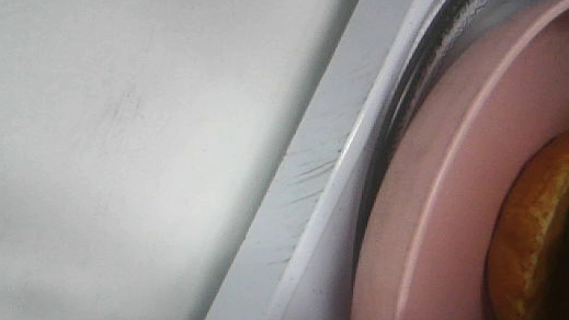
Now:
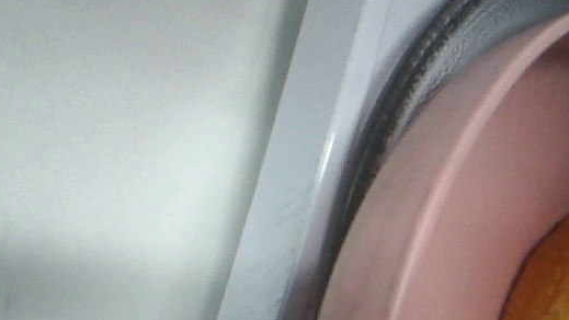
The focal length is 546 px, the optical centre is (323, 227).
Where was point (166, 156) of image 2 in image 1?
[265, 7]
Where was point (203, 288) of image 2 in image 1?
[271, 128]
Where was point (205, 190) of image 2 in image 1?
[287, 45]
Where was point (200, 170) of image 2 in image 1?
[287, 27]
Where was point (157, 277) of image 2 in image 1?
[241, 109]
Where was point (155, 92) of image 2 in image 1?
out of view
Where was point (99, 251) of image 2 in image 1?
[205, 74]
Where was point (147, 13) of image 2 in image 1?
out of view
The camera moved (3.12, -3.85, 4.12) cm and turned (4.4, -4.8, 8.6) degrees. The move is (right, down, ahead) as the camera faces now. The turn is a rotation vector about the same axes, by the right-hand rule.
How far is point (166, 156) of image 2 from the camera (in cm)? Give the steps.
In image 1: (265, 7)
Lens distortion: small
Corrected for the turn = (265, 7) rotated by (-4.4, 4.8, -8.6) degrees = (284, 63)
Disparity in x = 284 − 166 = 118 px
Pixels from centre = 284 − 323 = -39 px
Depth = (focal length × move right − pixels from centre × move ahead) / disparity = (546 × 3.12 − (-39) × 4.12) / 118 = (1703.52 − (-160.68)) / 118 = 1864.2 / 118 = 15.8 cm
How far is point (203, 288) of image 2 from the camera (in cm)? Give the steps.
In image 1: (271, 128)
Lens distortion: small
Corrected for the turn = (271, 128) rotated by (-4.4, 4.8, -8.6) degrees = (306, 176)
Disparity in y = 176 − 288 = -112 px
Pixels from centre = 176 − 227 = -51 px
Depth = (focal length × move down − pixels from centre × move ahead) / disparity = (546 × (-3.85) − (-51) × 4.12) / (-112) = (-2102.1 − (-210.12)) / (-112) = -1891.98 / (-112) = 16.9 cm
